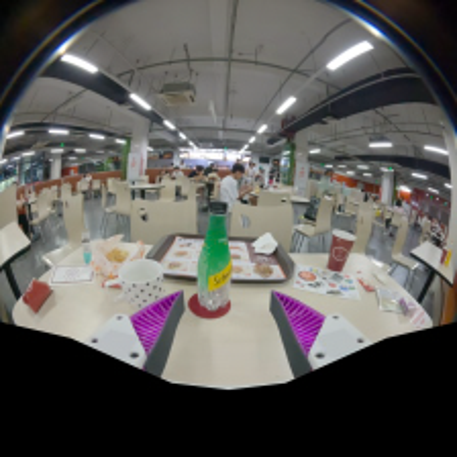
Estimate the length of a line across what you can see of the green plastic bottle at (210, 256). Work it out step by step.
Physical size ≈ 4.9 cm
Edge pixels: (198, 256), (229, 256)
Size in the image = 229 − 198 = 31 px
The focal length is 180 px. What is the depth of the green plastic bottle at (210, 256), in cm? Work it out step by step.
Depth = focal length × physical size ÷ size in the image = 180 × 4.9 ÷ 31 = 28.5 cm
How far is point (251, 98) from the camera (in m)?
4.112
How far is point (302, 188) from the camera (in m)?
6.768
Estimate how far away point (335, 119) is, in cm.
348.3
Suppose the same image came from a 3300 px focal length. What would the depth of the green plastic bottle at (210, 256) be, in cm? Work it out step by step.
Depth = focal length × physical size ÷ size in the image = 3300 × 4.9 ÷ 31 = 521.6 cm
